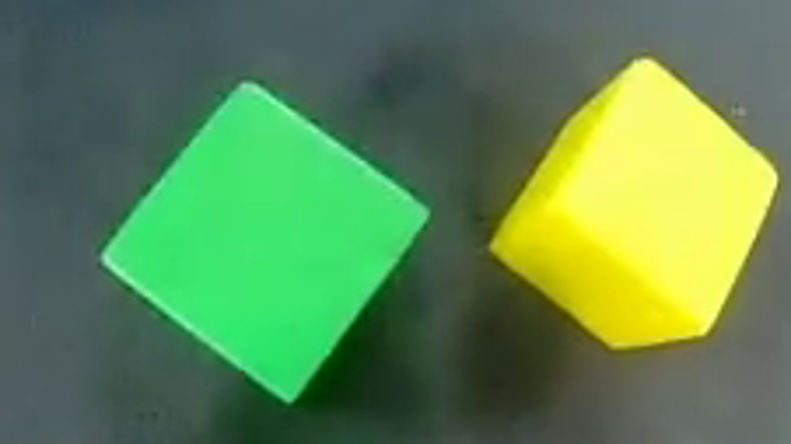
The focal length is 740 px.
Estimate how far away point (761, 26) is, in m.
0.125
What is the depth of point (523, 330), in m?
0.114
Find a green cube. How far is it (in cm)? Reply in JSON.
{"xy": [267, 235], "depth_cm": 8.7}
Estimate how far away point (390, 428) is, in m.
0.111
